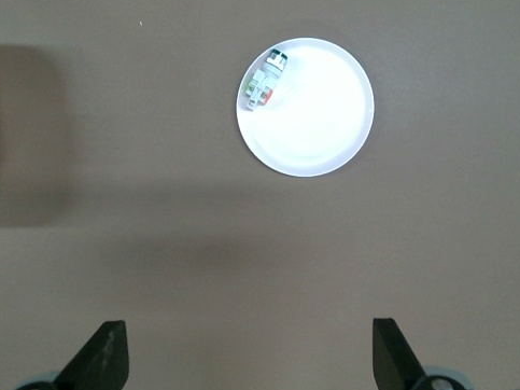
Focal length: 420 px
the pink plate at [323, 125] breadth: 18.9 centimetres
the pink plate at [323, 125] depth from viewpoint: 57.9 centimetres
